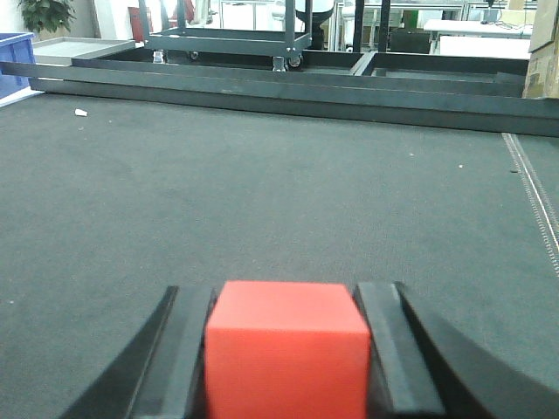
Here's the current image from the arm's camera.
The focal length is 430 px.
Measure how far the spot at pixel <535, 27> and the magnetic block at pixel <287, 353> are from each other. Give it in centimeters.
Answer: 130.7
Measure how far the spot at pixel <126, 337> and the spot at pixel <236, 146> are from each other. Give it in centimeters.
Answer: 52.7
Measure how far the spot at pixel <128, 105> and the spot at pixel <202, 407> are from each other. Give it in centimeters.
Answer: 118.1
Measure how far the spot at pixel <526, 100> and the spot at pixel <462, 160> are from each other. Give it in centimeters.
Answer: 25.7
